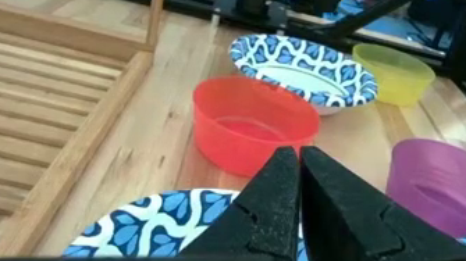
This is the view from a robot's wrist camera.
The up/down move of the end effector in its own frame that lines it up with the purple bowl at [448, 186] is 17.7cm down.
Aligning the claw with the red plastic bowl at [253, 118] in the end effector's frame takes 1.4cm to the left and 13.4cm down.
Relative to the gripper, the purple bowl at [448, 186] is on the right.
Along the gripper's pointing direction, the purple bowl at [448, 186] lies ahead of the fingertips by 27.4cm.
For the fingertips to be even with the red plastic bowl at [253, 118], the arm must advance 33.6cm.
